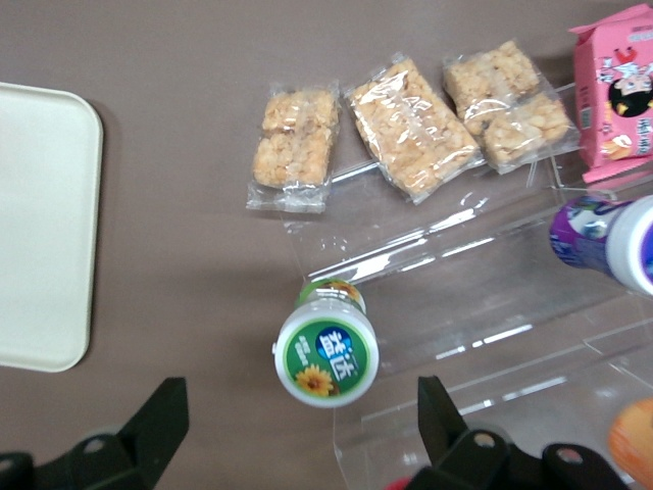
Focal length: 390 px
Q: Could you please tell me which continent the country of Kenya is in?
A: Kenya is in Africa.
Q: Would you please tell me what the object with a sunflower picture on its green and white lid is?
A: A small plastic bottle
Q: how far the green gum at pixel (x=327, y=353) from gripper fingers
I need it in metres. No need to be exact.
A: 0.05
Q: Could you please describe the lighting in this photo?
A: The lighting is soft and fairly even, with bright reflections on the clear plastic.
Q: Ignoring left-right and up-down, how far ahead of the fingers along the gripper's axis is the cream tray at pixel (x=41, y=225) (metres)? No need to be exact.
A: 0.23
Q: Should you shift left or right to be lined up with the cream tray at pixel (x=41, y=225)?
A: left
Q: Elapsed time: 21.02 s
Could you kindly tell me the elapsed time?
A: 21.02 s
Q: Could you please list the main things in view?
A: Wrapped snacks, two small bottles, a pink packet, trays, an orange round item, gripper fingers
